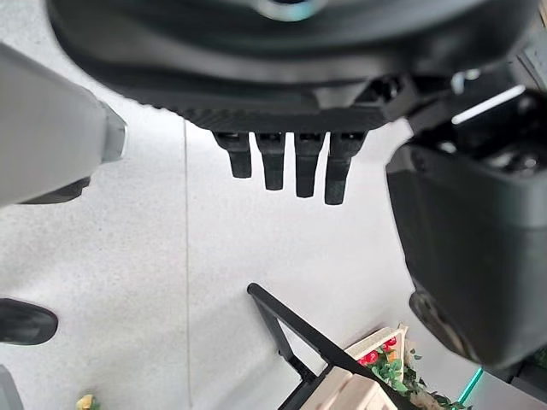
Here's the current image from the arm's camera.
> depth of the point at [461, 62]
(Unit: millimetres)
49 mm
> What distance separates the point at [330, 150] from the camera, in millimetres?
119 mm
> Camera distance of the point at [173, 351], in millimetres?
599 mm
> What is the distance between the camera and the point at [47, 336], in millimetres?
444 mm
> Depth estimate for the point at [383, 24], please. (Unit: millimetres)
44 mm
> camera to the point at [454, 308] distance pls
(Unit: millimetres)
81 mm
> Find the real distance, not the image one, between the point at [383, 24] and the point at [173, 351]. (Unit: millimetres)
713 mm
> Is distance camera to the point at [107, 267] smaller than 300 mm?
No
